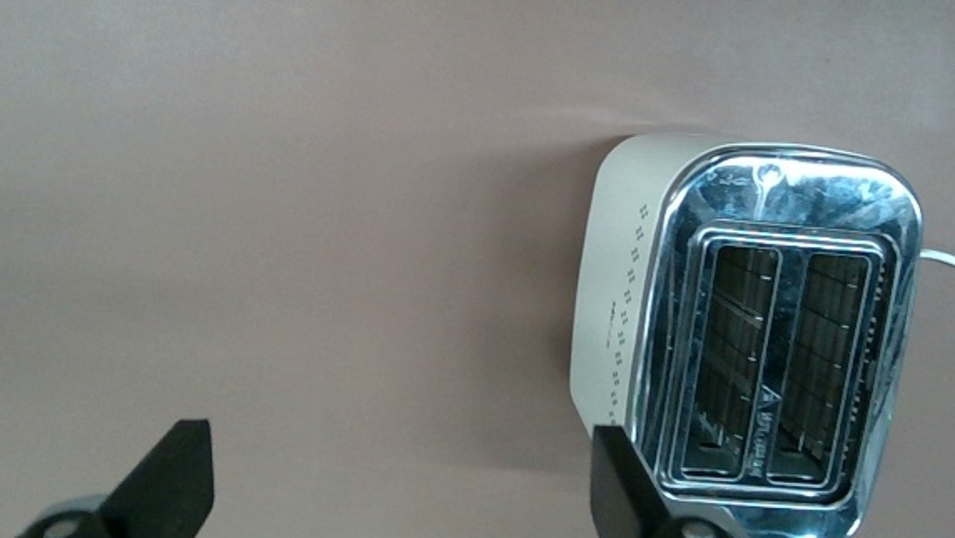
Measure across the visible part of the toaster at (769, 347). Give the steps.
Real span ≈ 20.8 cm
Endpoints: (575, 315), (899, 370)
Span in pixels = √((899 - 575)² + (370 - 315)²) = 329 px
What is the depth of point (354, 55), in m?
0.51
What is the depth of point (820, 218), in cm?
34.9
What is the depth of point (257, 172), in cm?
51.9
